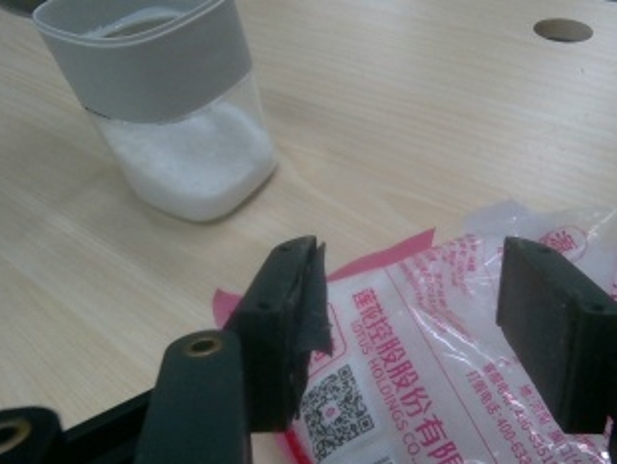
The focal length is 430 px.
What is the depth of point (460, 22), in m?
0.40
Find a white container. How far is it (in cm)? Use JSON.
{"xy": [152, 54], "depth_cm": 17.1}
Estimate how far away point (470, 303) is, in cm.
14.5
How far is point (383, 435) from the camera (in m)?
0.12
